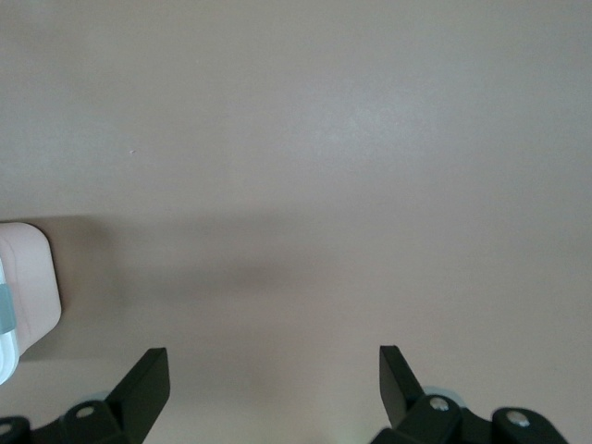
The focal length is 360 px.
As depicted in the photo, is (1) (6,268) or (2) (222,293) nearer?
(1) (6,268)

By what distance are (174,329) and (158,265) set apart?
0.12m

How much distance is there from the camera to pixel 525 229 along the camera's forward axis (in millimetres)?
578

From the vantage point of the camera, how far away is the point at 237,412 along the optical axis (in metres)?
0.65

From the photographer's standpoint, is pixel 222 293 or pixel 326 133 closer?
pixel 326 133

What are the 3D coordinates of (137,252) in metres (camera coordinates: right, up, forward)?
(-0.271, -0.050, 0.601)

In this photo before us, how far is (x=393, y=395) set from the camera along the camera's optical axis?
0.442ft

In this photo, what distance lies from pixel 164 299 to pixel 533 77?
69.0cm

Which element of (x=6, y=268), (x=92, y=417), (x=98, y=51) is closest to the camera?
(x=92, y=417)

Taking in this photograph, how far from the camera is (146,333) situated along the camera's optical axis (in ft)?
2.05

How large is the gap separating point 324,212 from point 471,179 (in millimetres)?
240

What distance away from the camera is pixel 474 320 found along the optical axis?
0.61 metres

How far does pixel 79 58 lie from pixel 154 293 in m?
0.39

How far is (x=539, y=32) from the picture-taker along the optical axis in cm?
52.9

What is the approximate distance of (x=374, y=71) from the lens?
0.54 meters

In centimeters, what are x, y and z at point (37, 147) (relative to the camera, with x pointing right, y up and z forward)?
(-42.4, 12.4, 57.6)

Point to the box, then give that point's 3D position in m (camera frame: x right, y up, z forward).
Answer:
[28, 287], at (-0.400, -0.094, 0.524)

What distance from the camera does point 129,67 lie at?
0.55 meters
